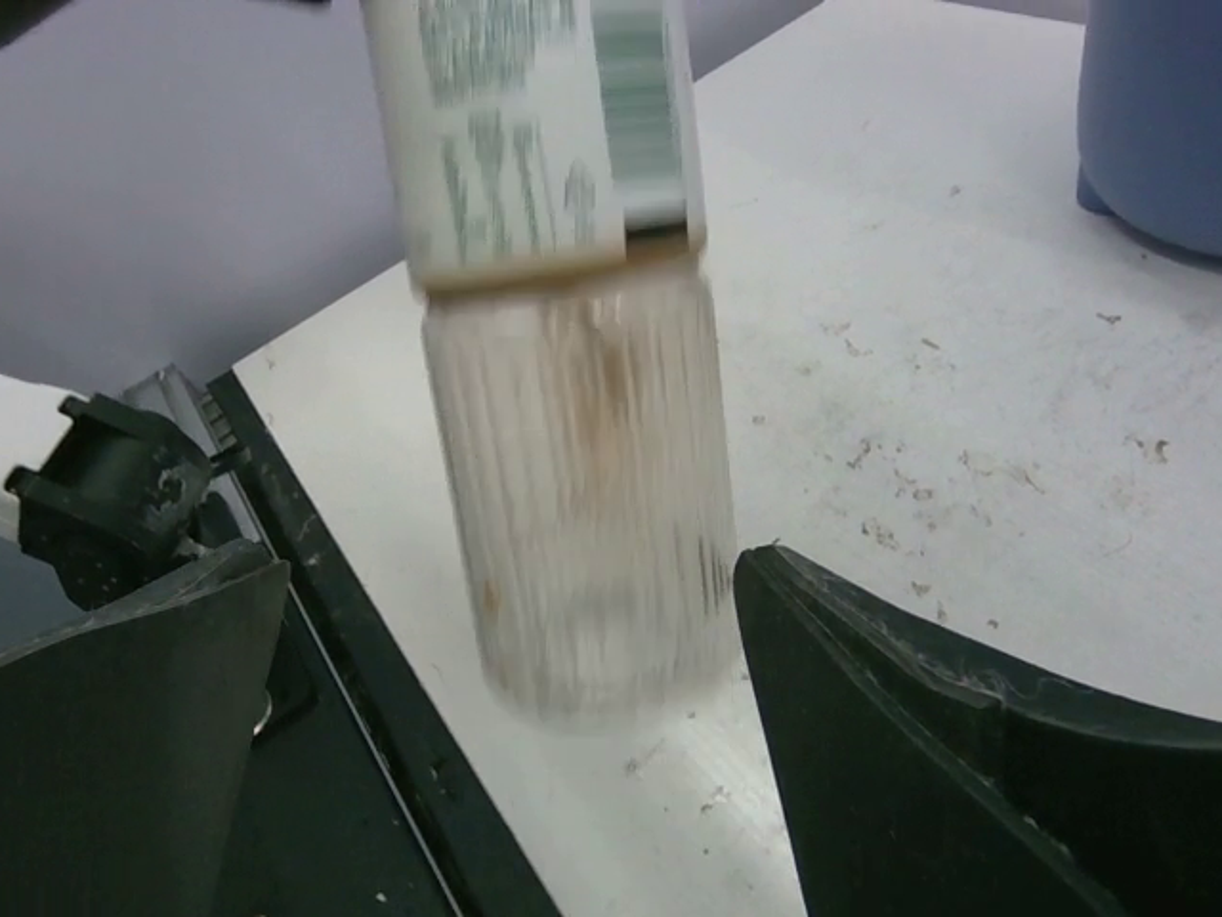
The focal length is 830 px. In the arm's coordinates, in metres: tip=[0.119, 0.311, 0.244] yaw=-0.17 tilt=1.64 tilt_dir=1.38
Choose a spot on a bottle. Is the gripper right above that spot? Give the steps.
Bottle: pixel (531, 86)
Spot straight below the gripper: (506, 558)
Error right in the picture ≈ 0.027 m
Error up in the picture ≈ 0.023 m
Picture right, in the arm's axes = (cos(yaw), sin(yaw)) = (cos(-0.17), sin(-0.17)) = (0.986, -0.169)
Picture up, in the arm's axes = (-sin(yaw), cos(yaw)) = (0.169, 0.986)
Move = error right × picture right + error up × picture up = 0.027 × (0.986, -0.169) + 0.023 × (0.169, 0.986) = (0.031, 0.018) m
Target = tip + move = (0.119, 0.311) + (0.031, 0.018) = (0.150, 0.329) m
Distance to move = √(0.031² + 0.018²) = 0.036 m
Lined up (within 0.02 m)? 0.036 ≥ 0.02, so no
